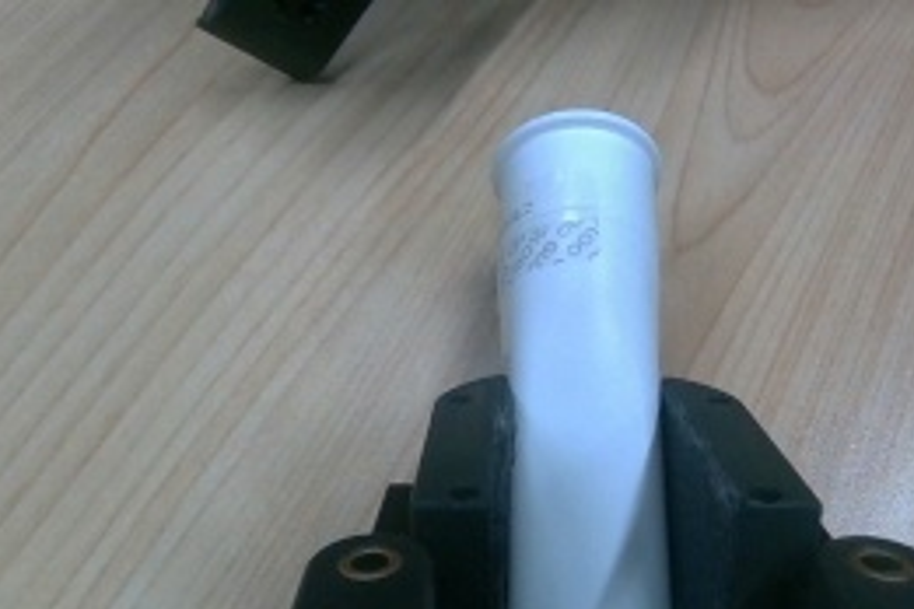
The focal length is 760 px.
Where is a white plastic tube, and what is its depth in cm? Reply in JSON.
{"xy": [576, 400], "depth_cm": 9.3}
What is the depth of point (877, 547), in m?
0.073
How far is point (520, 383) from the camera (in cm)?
9.8
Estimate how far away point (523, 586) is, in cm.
8.9
